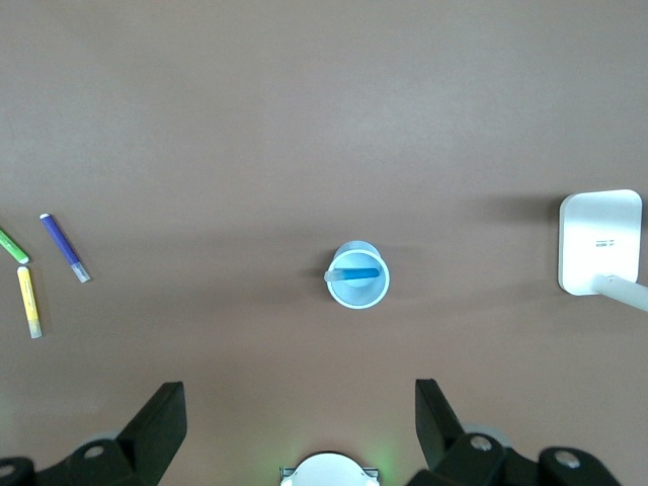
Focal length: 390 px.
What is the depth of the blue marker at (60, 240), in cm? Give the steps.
True span: about 13.4 cm
Endpoints: (43, 213), (86, 281)
Apparent span = sqrt((86 - 43)^2 + (281 - 213)^2) = 80 px
Distance from the camera = focal length * true span / apparent span = 390 * 13.4 / 80 = 65.3 cm
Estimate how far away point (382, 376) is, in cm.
70.2
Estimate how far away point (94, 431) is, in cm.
75.3
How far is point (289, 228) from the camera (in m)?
0.658
